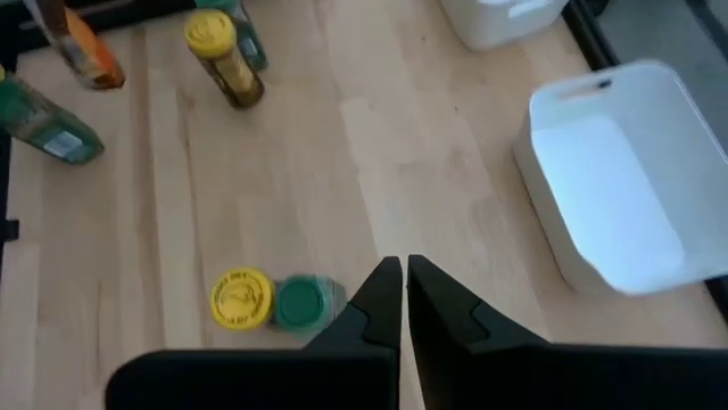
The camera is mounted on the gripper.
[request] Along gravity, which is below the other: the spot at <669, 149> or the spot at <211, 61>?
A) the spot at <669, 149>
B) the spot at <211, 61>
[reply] A)
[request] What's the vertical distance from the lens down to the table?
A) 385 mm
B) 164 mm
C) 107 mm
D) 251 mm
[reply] A)
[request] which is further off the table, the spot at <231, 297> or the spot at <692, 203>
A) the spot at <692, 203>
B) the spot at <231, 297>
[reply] B)
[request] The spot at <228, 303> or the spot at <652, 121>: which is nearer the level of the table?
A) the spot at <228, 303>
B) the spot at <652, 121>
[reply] B)
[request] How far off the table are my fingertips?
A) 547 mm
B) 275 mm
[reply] B)
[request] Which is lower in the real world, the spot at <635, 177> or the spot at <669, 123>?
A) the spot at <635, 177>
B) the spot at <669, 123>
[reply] A)
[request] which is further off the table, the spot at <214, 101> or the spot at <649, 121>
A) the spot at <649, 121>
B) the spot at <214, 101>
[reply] A)
